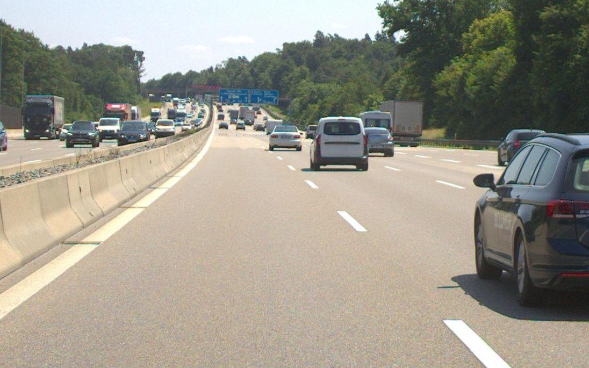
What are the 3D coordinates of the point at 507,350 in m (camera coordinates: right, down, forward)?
(1.46, 1.13, 12.65)

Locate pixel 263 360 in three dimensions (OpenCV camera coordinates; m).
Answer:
(-0.20, 1.14, 12.02)

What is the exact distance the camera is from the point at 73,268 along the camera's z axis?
1971 cm

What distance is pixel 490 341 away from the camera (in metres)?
13.1

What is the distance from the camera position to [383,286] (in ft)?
57.7

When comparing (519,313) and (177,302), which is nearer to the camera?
(519,313)

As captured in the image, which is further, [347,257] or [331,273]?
[347,257]

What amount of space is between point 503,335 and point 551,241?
4.35 ft

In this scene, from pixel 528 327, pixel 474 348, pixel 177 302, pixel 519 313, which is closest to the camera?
pixel 474 348

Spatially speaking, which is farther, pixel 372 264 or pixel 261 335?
pixel 372 264

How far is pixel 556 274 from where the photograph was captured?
559 inches

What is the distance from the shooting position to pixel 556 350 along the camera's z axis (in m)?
12.6

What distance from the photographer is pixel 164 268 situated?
1975 centimetres

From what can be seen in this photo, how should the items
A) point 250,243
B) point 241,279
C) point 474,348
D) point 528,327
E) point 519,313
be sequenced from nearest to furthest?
point 474,348, point 528,327, point 519,313, point 241,279, point 250,243

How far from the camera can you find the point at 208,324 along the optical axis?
14351 millimetres

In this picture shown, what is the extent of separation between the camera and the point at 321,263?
20.5 metres

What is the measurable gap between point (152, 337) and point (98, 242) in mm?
10701

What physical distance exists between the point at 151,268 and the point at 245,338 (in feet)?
21.4

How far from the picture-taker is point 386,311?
15.3 metres

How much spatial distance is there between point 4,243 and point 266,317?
454 centimetres

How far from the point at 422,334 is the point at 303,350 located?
1235 mm

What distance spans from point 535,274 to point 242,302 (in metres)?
2.51

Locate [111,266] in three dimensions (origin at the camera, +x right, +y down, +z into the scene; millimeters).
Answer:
(-1962, 881, 19729)
